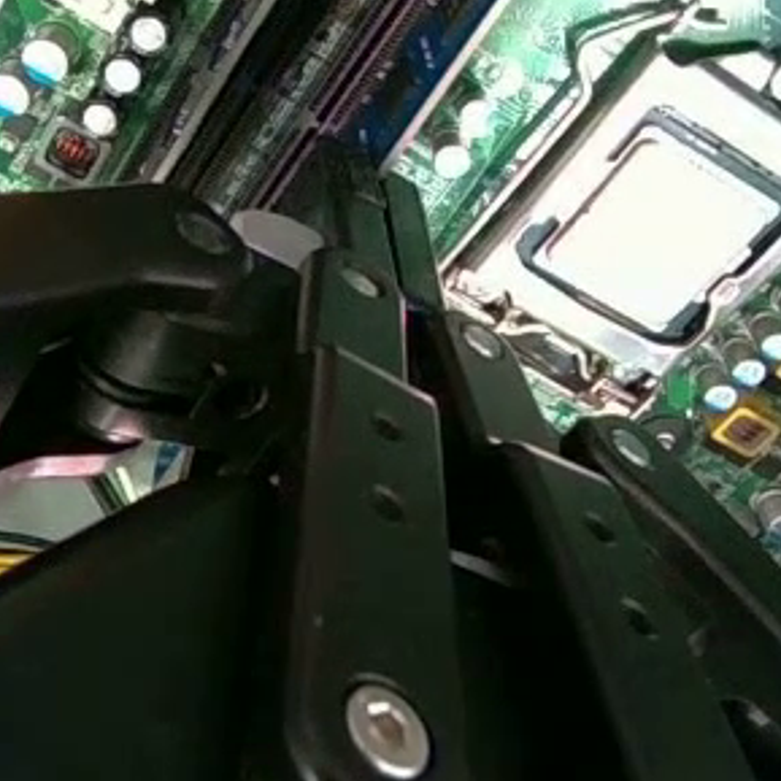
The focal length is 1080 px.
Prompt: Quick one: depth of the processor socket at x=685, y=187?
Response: 18.6 cm

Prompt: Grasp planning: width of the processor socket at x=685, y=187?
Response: 5.7 cm

